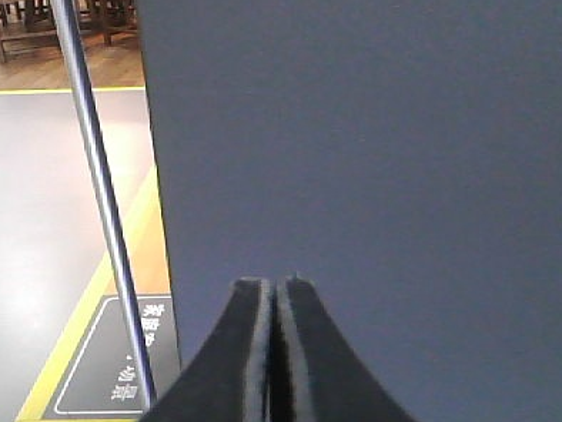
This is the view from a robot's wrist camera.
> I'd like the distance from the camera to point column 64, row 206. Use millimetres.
2433
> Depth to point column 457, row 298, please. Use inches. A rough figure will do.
23
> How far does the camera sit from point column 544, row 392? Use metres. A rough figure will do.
0.61
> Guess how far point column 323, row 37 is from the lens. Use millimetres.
486
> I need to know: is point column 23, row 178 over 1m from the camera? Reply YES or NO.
YES
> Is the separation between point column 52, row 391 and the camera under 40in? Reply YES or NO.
NO
